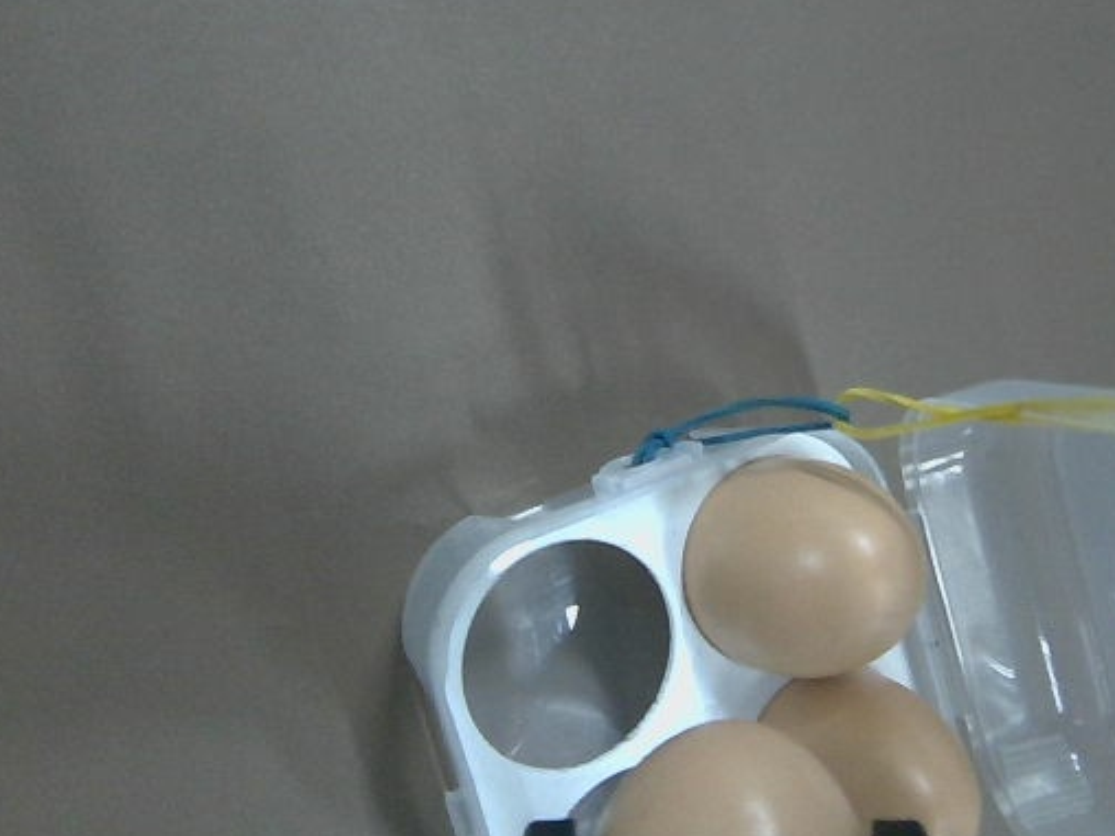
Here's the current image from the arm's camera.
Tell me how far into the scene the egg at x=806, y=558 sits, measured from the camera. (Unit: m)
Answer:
Roughly 0.186 meters.
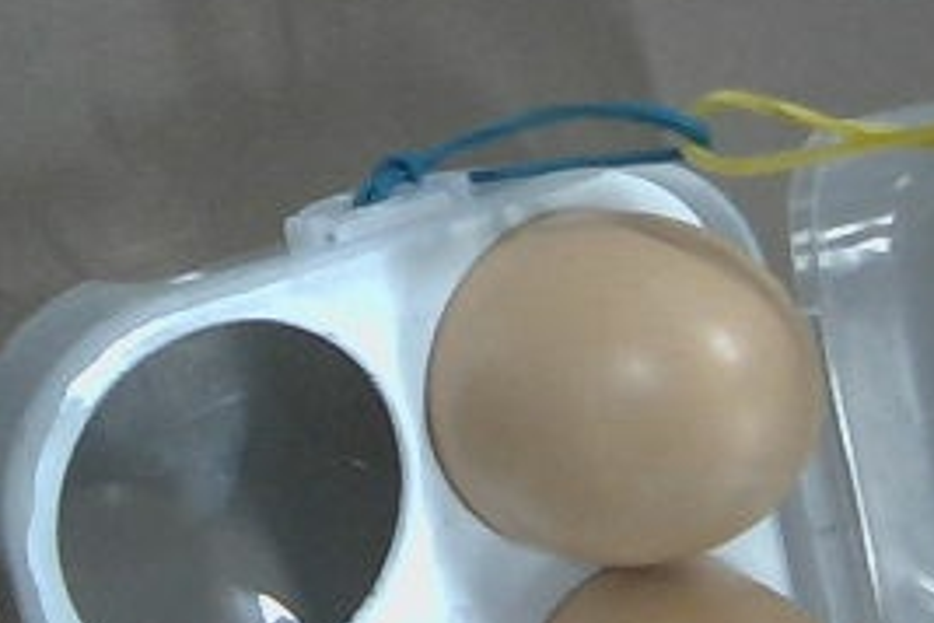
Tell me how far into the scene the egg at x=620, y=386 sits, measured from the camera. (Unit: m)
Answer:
Roughly 0.182 meters.
